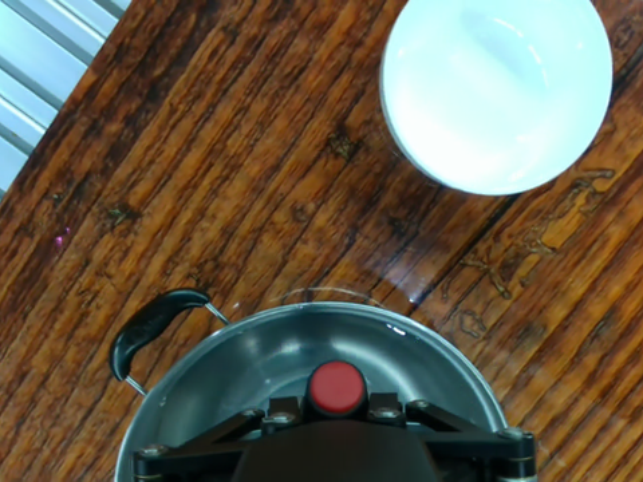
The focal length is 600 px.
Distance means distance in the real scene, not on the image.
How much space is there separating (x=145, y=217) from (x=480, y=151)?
0.857 ft

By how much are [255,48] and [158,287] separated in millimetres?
195

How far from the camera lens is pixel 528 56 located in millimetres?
452

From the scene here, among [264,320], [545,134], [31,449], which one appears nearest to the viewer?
[264,320]

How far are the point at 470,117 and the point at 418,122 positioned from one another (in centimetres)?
4.2

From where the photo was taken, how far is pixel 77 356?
1.559ft

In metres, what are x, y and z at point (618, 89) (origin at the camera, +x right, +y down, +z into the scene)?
(0.236, -0.121, 0.478)

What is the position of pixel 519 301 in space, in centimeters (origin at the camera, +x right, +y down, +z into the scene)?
(16.4, 5.0, 49.6)

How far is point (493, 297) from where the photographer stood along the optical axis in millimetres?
494

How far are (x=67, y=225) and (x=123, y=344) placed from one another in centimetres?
12.0

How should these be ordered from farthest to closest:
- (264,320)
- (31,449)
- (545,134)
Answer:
(31,449) > (545,134) > (264,320)

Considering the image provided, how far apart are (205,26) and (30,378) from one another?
0.983 ft

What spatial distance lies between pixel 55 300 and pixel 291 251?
0.18m

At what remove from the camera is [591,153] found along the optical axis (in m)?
0.48

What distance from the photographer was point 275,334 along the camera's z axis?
449 millimetres

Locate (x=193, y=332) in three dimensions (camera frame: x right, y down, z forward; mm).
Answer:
(-100, 72, 478)

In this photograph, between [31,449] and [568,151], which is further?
[31,449]

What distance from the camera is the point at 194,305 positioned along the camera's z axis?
1.325 feet

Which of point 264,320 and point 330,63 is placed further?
point 330,63

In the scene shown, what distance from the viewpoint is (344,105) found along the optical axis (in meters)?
0.47

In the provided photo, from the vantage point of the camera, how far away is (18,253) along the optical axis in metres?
0.46

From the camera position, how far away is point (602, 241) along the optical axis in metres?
0.49

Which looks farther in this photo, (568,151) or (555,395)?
(555,395)
